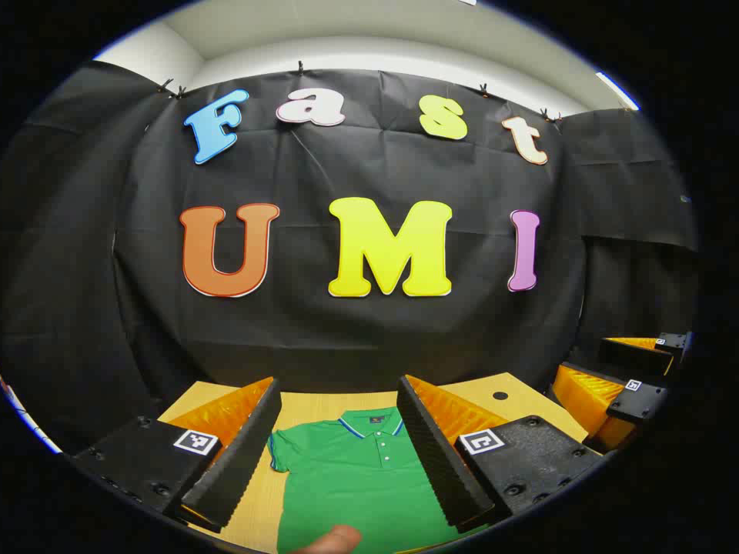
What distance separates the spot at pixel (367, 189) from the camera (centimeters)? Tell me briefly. From where the picture was taken, the spot at pixel (367, 189) is about 65.6 centimetres away.
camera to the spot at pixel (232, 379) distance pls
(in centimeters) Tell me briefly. The spot at pixel (232, 379) has a depth from the camera of 60.3 centimetres.
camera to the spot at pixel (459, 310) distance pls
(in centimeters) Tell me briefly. From where the picture was taken, the spot at pixel (459, 310) is about 68.8 centimetres away.
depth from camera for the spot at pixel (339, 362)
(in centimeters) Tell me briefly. Relative to the camera, the spot at pixel (339, 362) sits at a depth of 64.1 centimetres.
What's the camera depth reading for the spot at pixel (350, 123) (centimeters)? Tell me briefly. The spot at pixel (350, 123) lies at roughly 65.3 centimetres from the camera.
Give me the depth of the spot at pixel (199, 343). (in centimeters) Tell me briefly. The spot at pixel (199, 343) has a depth from the camera of 57.6 centimetres.
